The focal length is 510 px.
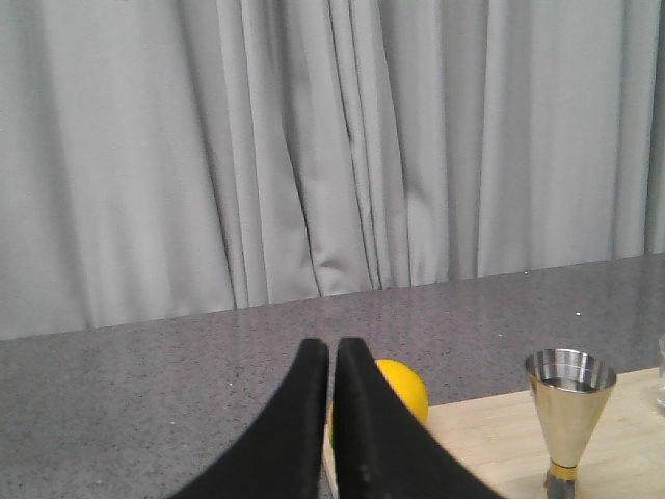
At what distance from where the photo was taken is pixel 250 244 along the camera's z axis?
0.716 m

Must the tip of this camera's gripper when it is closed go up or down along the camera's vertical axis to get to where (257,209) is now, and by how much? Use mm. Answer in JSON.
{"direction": "up", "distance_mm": 59}

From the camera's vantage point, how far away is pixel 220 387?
537 millimetres

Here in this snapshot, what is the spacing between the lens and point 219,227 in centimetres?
71.6

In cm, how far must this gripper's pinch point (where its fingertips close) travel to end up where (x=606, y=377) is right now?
23.1

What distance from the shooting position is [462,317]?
66.9 centimetres

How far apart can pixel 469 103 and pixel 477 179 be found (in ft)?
0.375

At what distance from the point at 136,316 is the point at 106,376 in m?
0.154

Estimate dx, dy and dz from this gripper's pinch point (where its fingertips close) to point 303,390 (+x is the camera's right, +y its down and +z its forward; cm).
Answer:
(-0.5, -0.5, -2.8)

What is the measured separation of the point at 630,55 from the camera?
797 millimetres

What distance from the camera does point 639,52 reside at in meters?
0.796

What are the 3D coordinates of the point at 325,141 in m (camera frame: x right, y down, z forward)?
(-0.010, -0.119, 0.700)

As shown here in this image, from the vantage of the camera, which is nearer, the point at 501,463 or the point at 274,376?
the point at 501,463

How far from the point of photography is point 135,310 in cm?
71.8

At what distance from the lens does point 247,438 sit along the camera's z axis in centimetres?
7.4

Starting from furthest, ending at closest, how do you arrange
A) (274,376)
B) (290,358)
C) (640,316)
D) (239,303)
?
(239,303) → (640,316) → (290,358) → (274,376)

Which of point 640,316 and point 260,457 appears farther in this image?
point 640,316

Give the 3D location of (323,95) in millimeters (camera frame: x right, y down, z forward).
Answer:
(-13, -177, 681)

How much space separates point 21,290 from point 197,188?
260 mm

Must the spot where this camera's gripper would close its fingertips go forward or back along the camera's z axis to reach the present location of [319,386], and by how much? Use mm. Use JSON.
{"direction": "back", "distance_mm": 26}

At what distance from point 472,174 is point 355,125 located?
0.683 ft

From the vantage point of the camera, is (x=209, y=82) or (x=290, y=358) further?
(x=209, y=82)

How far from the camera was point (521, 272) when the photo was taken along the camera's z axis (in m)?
0.818

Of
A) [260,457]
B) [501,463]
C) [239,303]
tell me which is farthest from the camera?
[239,303]

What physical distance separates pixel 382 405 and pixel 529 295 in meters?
0.701

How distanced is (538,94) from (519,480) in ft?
1.975

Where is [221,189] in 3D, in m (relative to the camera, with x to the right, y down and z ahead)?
(-0.154, -0.054, 0.710)
